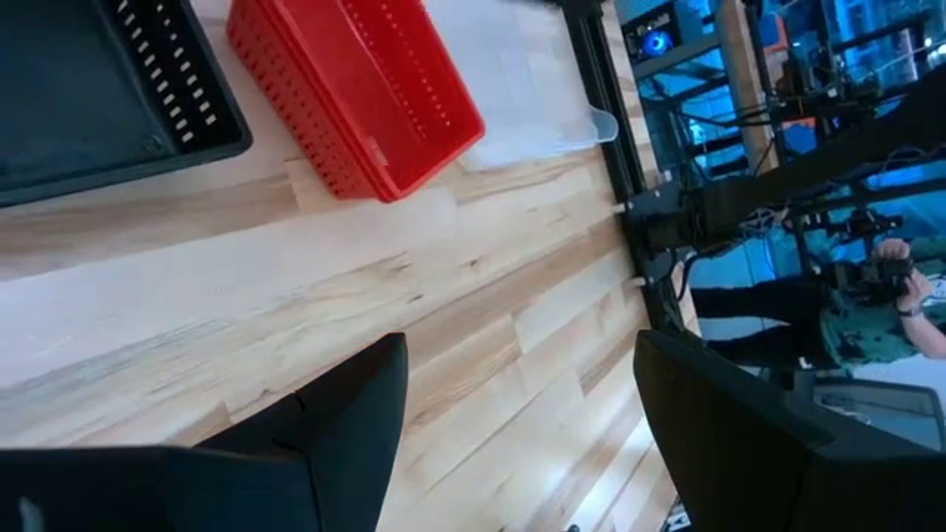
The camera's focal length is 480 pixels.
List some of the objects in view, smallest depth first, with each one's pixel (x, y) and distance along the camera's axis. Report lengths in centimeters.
black plastic crate: [95, 93]; 24.2 cm
red plastic basket: [370, 92]; 36.6 cm

